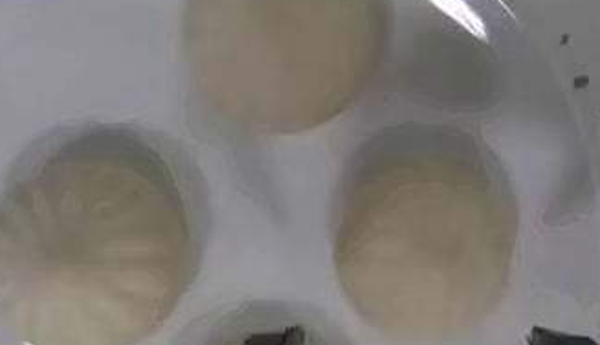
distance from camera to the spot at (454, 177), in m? 0.276
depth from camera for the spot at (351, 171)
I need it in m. 0.278
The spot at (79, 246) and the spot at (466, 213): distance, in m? 0.169
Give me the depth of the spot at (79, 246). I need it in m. 0.260
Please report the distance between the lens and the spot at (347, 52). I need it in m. 0.271
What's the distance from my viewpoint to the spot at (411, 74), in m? 0.271
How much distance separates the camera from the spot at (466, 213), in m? 0.277
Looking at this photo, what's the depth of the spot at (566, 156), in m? 0.265
